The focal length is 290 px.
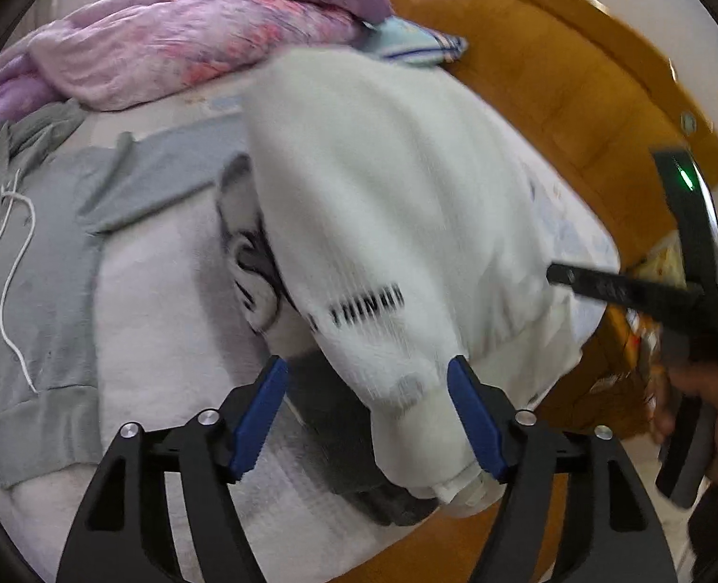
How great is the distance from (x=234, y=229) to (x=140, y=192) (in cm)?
19.2

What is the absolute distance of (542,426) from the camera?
64 mm

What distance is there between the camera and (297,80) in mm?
124

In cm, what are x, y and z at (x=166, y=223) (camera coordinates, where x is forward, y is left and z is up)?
(24.3, 19.6, 6.8)

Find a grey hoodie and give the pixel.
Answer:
(44, 283)

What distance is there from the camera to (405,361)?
0.13 m

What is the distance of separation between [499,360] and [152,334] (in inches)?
10.71

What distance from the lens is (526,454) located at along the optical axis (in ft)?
0.18

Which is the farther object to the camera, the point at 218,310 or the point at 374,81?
the point at 218,310

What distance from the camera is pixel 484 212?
6.55 inches

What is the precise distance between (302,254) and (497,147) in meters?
0.18

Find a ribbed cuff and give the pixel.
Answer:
(429,445)

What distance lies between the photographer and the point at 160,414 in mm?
171

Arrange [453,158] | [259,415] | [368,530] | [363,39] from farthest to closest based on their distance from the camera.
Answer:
[363,39] → [368,530] → [453,158] → [259,415]

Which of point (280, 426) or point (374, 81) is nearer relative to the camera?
point (374, 81)

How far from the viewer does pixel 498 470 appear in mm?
58

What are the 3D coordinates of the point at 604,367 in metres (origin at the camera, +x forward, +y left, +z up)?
(0.534, -0.634, -0.202)

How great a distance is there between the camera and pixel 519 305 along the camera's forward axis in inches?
7.31

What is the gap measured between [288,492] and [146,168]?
1.233 ft
